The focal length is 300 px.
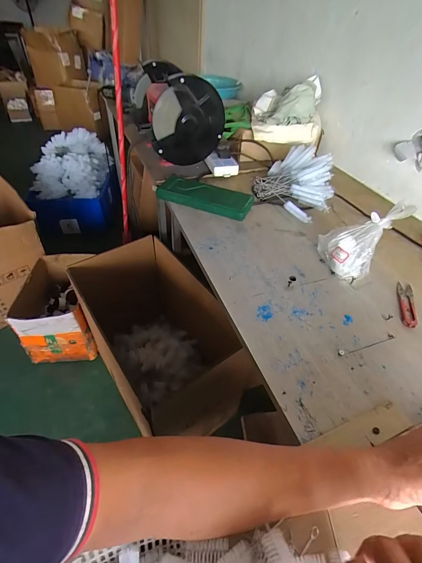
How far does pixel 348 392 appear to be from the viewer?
17.05 inches

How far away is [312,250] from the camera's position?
695 millimetres

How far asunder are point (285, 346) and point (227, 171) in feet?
2.055

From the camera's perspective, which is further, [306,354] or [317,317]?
[317,317]

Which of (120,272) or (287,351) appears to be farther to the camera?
(120,272)

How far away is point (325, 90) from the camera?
103.1 cm

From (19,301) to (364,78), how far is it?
58.61 inches

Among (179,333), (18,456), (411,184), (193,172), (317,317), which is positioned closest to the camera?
(18,456)

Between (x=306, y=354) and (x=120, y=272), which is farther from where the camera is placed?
(x=120, y=272)

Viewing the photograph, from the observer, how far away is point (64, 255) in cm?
129.0

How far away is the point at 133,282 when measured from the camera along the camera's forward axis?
1105 mm

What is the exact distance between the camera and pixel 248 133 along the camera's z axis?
0.986 m

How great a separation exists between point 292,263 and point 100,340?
2.847 ft

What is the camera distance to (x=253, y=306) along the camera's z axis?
0.551 m

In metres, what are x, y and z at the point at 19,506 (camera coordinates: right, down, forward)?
(-0.128, 0.150, 0.199)

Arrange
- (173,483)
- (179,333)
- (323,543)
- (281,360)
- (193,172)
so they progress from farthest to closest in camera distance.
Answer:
(179,333) → (193,172) → (281,360) → (323,543) → (173,483)

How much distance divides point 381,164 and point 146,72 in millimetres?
834

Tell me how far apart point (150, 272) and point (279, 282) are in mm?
610

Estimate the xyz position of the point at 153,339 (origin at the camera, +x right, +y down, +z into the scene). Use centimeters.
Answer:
(-21.2, 21.2, 110.2)

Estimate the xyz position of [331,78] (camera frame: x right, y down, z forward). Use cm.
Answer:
(39.9, -67.2, 99.5)

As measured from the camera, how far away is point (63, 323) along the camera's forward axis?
106.0 cm

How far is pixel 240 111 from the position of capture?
3.410ft

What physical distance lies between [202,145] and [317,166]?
1.210ft
